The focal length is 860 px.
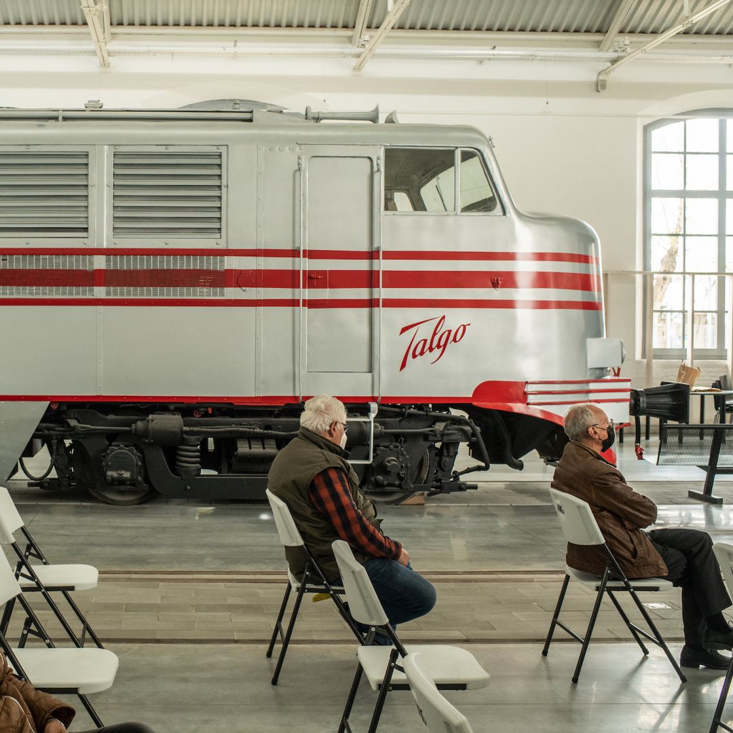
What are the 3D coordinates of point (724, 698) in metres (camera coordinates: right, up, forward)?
(1.18, -1.09, 2.82)

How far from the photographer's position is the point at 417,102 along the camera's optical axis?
502 inches

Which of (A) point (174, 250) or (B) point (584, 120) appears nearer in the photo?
(A) point (174, 250)

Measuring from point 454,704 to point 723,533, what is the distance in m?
3.92

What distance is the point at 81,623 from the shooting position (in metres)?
4.26

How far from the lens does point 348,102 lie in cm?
1266

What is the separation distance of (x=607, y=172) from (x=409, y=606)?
1139 centimetres

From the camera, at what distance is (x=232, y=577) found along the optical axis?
5.13 metres

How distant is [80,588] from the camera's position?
353 centimetres

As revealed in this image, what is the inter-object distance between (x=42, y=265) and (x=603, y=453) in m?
4.83

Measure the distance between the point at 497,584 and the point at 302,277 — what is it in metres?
3.00

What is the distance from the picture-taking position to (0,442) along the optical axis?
6.86 metres

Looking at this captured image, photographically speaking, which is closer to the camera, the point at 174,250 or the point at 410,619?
the point at 410,619

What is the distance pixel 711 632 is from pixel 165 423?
14.8ft

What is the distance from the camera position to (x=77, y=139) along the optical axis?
6.95 m

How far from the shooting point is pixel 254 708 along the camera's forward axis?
3.27 m

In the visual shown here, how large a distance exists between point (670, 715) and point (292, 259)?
15.2 ft

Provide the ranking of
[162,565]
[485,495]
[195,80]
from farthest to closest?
[195,80]
[485,495]
[162,565]

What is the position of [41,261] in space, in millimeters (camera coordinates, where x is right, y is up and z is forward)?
(-2631, 848, 6941)

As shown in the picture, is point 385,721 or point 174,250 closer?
point 385,721

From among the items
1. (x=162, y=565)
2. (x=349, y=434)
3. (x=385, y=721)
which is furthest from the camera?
(x=349, y=434)

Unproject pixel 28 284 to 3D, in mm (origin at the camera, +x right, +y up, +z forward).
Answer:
(-2728, 666, 6938)

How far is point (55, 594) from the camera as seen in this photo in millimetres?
4797
